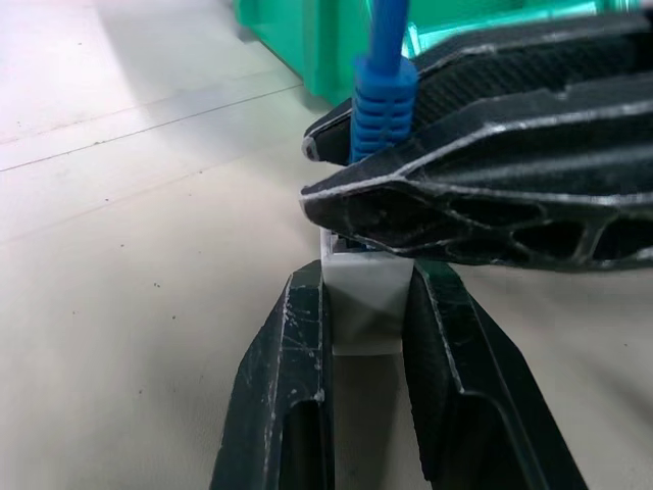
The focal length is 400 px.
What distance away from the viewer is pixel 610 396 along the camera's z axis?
9.5cm

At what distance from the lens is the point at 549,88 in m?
0.06

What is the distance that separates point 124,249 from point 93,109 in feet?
0.27

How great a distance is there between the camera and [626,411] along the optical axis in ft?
0.30

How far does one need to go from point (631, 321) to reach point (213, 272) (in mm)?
115

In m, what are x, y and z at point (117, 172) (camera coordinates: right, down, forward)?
(-0.074, -0.025, 0.141)

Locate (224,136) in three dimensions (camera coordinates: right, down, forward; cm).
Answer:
(-4.0, -4.3, 16.0)

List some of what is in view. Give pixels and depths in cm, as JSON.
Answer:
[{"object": "white coupler", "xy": [365, 295], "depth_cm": 8.1}]

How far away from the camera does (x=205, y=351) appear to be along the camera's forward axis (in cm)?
9.8

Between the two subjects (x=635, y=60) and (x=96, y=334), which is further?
(x=96, y=334)

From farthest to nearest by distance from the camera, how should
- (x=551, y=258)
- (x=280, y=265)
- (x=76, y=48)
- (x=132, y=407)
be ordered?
(x=76, y=48)
(x=280, y=265)
(x=132, y=407)
(x=551, y=258)

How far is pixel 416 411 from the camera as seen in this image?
70 millimetres

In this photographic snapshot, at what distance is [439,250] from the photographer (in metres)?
0.06

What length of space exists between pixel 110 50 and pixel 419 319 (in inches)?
8.43

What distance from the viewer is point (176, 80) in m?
0.19

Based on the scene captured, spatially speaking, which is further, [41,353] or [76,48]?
[76,48]

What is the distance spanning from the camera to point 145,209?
0.13 meters

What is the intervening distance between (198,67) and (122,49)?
0.149 feet
